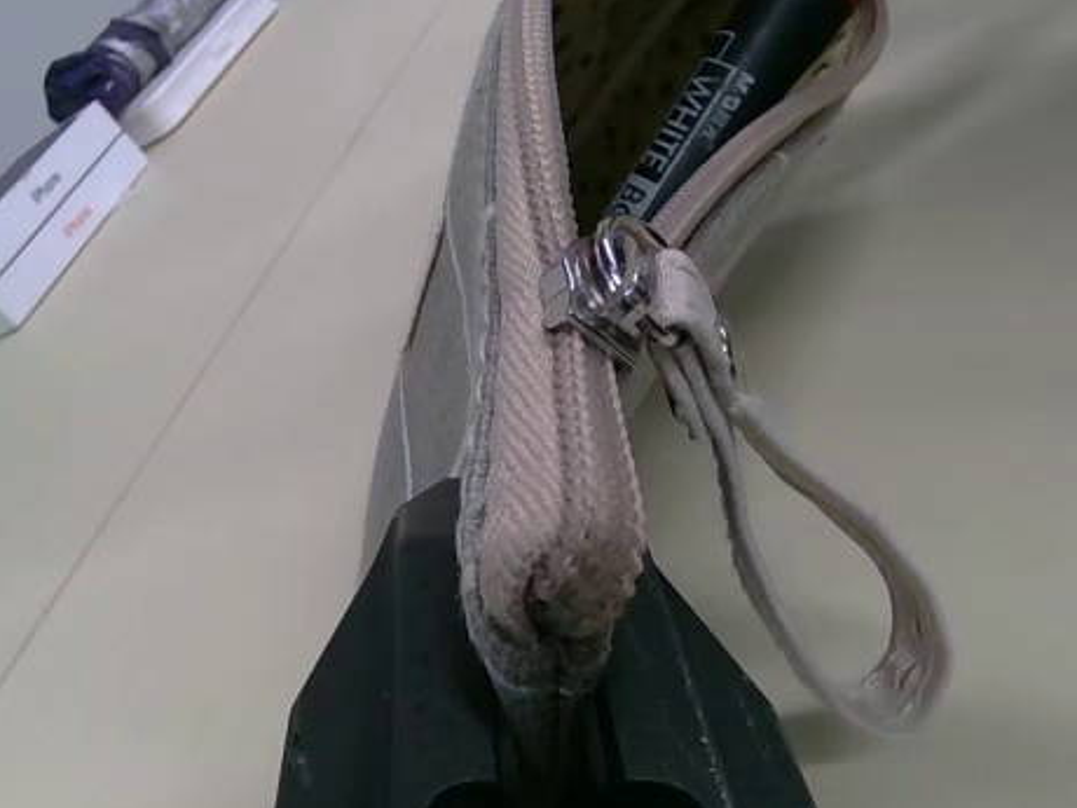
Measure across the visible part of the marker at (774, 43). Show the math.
Physical size: about 1.5 cm
Endpoints: (733, 18), (809, 65)
Size in pixels = sqrt((809 - 733)^2 + (65 - 18)^2) = 89 px
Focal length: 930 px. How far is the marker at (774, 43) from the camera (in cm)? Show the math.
Distance from the camera = focal length * physical size / size in pixels = 930 * 1.5 / 89 = 15.7 cm
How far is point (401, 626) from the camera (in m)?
0.068
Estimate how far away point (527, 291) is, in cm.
7.4
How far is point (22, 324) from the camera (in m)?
0.525
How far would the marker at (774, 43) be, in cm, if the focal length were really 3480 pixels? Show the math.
Distance from the camera = focal length * physical size / size in pixels = 3480 * 1.5 / 89 = 58.7 cm
